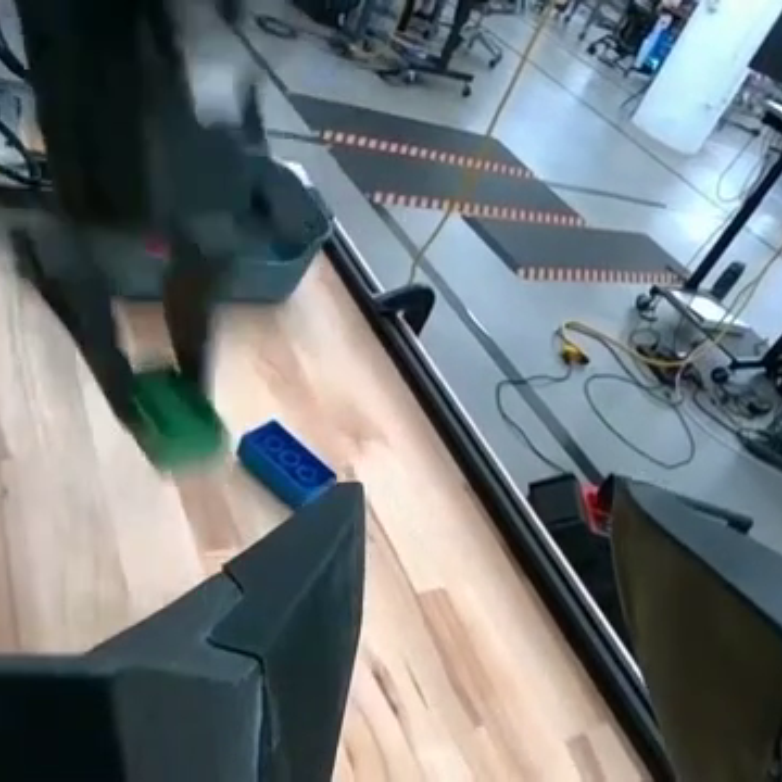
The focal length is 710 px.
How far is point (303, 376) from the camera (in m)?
0.588
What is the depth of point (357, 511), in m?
0.095
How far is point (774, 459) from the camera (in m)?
2.910
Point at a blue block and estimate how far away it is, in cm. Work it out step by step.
Pixel: (285, 461)
Edges: (263, 486), (301, 444)
Size in the image = √((301 − 263)² + (486 − 444)²) = 57 px
Physical size ≈ 4.0 cm
Depth = focal length × physical size / size in the image = 710 × 4.0 / 57 = 49.8 cm
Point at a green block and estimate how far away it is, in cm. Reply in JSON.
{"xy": [174, 418], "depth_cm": 32.5}
